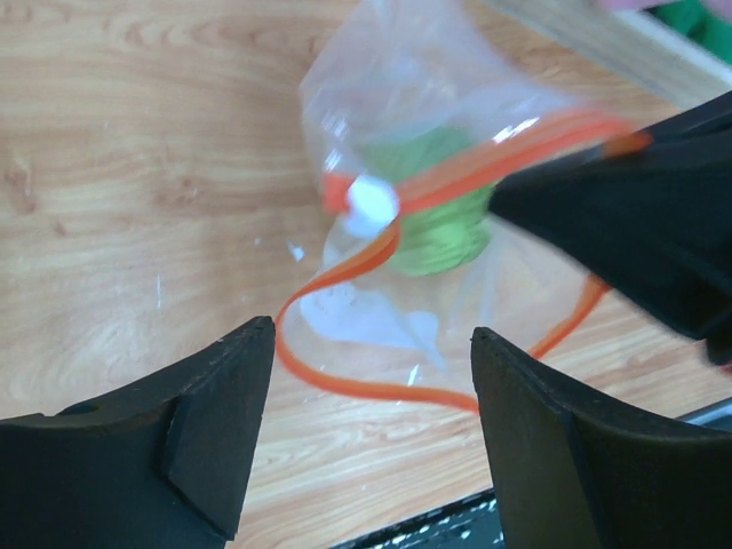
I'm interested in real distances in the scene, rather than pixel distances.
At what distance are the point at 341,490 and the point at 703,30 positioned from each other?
1.679 feet

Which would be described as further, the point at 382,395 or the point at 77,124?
the point at 382,395

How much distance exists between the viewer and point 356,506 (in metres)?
0.34

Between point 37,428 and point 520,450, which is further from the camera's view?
point 520,450

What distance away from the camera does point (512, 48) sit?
379 mm

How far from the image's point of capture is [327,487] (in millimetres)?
336

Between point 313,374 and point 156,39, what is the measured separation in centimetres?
24.6

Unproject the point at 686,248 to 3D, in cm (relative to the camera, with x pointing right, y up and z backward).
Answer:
(9.4, 0.9, -13.2)

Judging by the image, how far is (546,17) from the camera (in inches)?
14.50

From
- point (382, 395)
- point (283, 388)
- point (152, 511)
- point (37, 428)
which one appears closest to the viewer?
point (37, 428)

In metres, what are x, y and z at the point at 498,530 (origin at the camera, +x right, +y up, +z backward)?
(0.112, -0.225, -0.395)

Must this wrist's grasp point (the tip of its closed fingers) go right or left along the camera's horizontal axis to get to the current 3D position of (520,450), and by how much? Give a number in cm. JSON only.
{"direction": "right", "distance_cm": 3.4}

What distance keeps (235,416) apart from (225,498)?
0.02m

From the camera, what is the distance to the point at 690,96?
43.4 centimetres

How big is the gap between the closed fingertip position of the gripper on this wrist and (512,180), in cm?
7.1

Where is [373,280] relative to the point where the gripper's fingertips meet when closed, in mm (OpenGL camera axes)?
(1, 17, -192)

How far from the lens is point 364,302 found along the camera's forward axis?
0.34 meters

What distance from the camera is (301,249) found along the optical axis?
0.32m

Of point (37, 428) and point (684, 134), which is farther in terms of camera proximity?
point (684, 134)

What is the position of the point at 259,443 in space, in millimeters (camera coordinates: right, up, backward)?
(-81, -117, -316)

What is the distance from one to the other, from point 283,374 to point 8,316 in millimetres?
168

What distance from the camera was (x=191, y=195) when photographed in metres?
0.29

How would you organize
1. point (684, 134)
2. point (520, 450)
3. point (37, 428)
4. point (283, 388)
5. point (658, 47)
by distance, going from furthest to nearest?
point (658, 47), point (283, 388), point (684, 134), point (520, 450), point (37, 428)

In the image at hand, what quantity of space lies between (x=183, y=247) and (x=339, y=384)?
0.483 ft

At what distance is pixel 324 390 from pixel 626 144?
0.26m

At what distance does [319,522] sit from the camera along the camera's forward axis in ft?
1.10

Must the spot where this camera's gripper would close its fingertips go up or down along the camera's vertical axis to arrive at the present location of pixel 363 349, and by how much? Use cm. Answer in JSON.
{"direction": "down", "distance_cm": 3.5}
